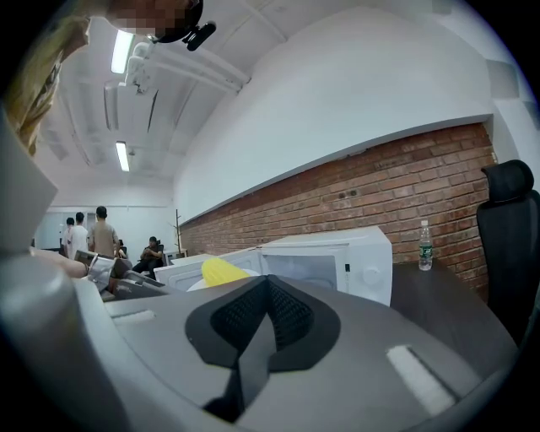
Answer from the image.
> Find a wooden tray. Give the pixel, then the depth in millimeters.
no wooden tray in this image
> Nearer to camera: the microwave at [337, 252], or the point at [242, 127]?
microwave at [337, 252]
